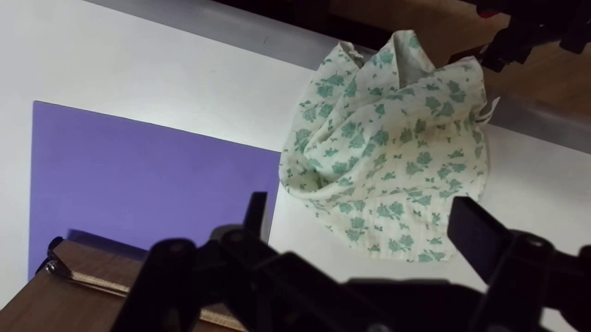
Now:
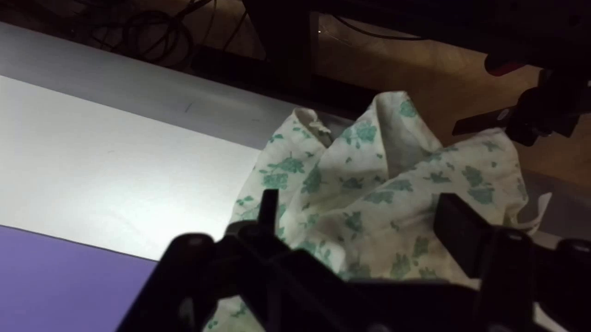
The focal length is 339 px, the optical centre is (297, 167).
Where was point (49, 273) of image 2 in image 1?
[173, 153]
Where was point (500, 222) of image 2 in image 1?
[467, 114]
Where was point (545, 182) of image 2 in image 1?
[501, 93]
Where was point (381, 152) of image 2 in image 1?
[396, 70]
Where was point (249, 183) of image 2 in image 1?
[308, 92]
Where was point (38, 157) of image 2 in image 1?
[163, 74]
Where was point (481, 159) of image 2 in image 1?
[459, 76]
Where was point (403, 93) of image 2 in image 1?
[412, 31]
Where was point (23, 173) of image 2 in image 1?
[153, 86]
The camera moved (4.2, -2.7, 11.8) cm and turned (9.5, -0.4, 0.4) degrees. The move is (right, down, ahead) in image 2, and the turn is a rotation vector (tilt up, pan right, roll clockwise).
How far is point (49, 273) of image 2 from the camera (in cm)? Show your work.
Match in image 1: (173, 153)
Lens distortion: small
Corrected for the turn = (173, 153) rotated by (-9.5, 0.4, -0.4) degrees = (175, 210)
Parallax in x = 175 - 49 = 126 px
Pixels from centre = 175 - 297 = -122 px
Depth = (focal length * move right - pixels from centre * move ahead) / parallax = (339 * 4.2 - (-122) * 11.8) / 126 = (1423.8 - (-1439.6)) / 126 = 2863.4 / 126 = 22.7 cm
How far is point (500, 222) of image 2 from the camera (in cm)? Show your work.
Match in image 1: (467, 114)
Lens distortion: small
Corrected for the turn = (467, 114) rotated by (-9.5, 0.4, -0.4) degrees = (468, 169)
Parallax in y = 169 - 222 = -53 px
Pixels from centre = 169 - 167 = 2 px
Depth = (focal length * move down - pixels from centre * move ahead) / parallax = (339 * (-2.7) - 2 * 11.8) / (-53) = (-915.3 - 23.6) / (-53) = -938.9 / (-53) = 17.7 cm
